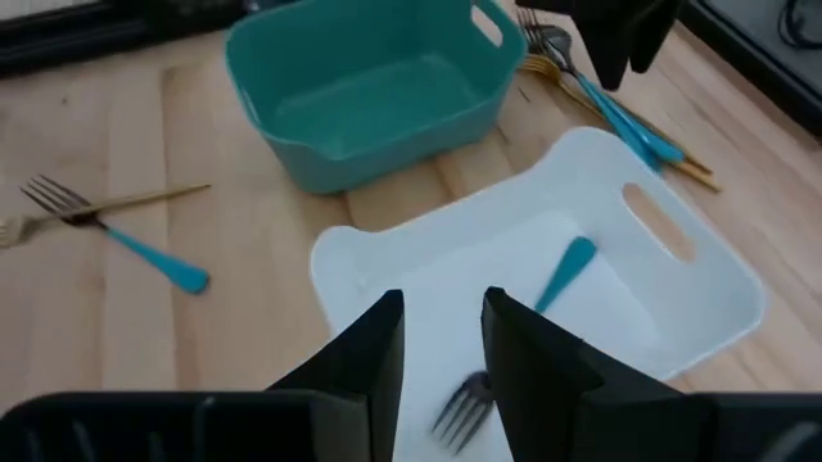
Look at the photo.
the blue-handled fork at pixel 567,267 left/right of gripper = right
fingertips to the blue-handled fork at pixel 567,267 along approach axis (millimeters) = 164
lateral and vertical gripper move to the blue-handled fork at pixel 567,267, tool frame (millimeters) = 98 right, 67 down
